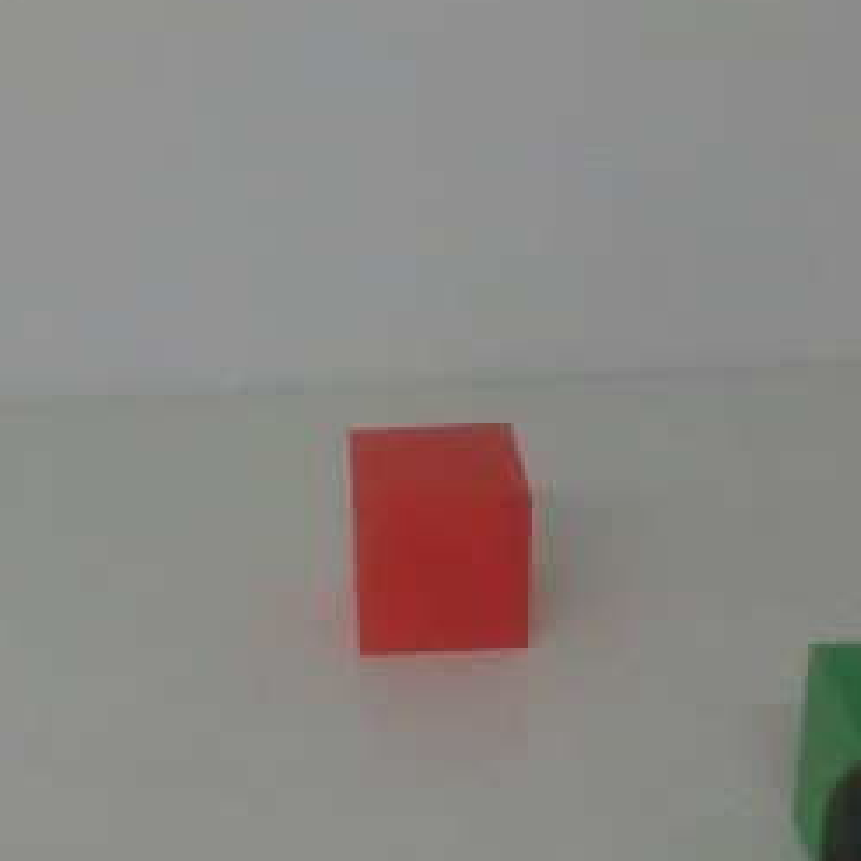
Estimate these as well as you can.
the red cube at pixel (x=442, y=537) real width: 5.2cm
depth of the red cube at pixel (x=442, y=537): 46.1cm
